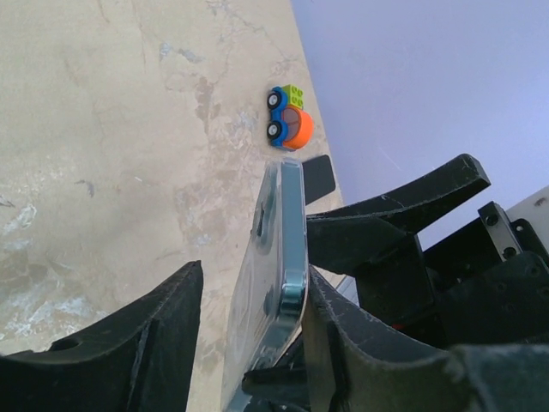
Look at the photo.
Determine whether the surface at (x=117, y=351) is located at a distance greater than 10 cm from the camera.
No.

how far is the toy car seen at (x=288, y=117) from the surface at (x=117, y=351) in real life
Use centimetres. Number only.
52.6

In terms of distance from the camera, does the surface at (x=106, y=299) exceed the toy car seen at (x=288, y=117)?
No.

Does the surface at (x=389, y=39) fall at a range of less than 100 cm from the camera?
Yes.

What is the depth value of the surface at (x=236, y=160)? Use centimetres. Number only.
51.2

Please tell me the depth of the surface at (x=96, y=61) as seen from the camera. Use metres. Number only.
0.363

